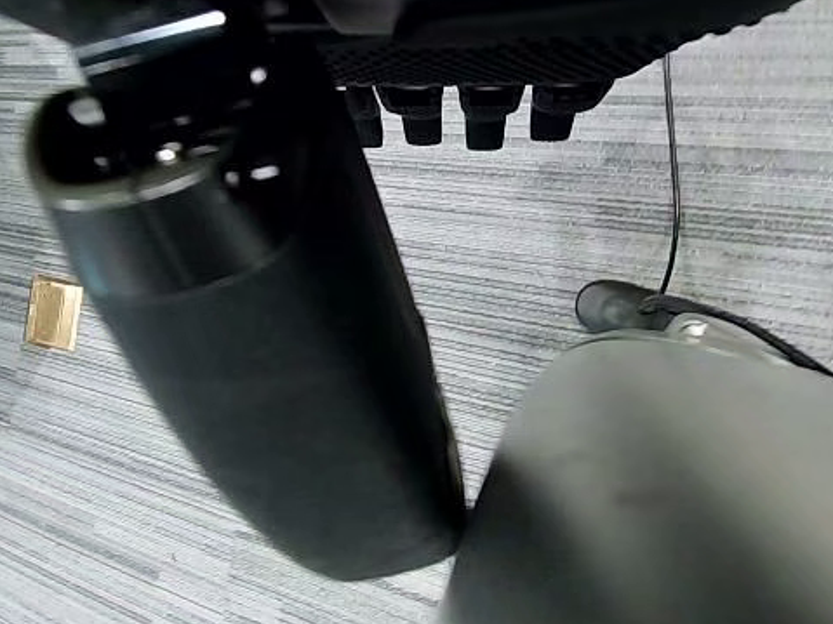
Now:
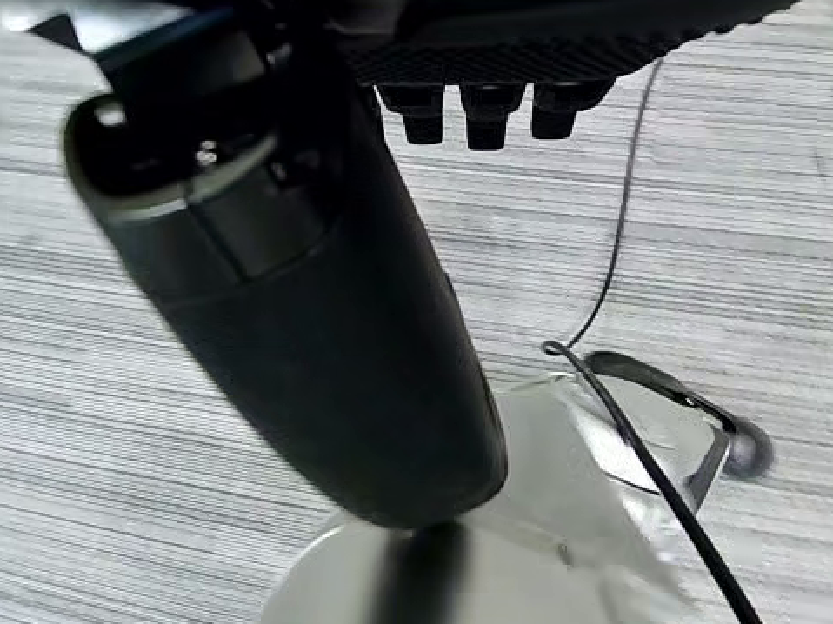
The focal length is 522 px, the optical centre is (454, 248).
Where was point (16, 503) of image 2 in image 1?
[124, 394]
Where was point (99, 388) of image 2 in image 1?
hidden
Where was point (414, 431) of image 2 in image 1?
on the gripper
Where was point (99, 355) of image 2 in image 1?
hidden
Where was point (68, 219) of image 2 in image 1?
hidden
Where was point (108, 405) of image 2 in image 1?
hidden
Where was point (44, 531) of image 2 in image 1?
[144, 416]
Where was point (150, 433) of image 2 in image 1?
hidden
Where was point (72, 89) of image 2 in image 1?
hidden
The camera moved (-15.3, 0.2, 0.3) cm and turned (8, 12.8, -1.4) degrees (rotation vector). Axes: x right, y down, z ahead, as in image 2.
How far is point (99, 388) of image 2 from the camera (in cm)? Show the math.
Same point in image 1: hidden, so can't triangulate
Depth by eye ~ 68.9 cm
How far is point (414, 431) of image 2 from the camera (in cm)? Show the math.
Same point in image 1: it moves with the camera, so can't triangulate
Depth by eye ~ 8.2 cm
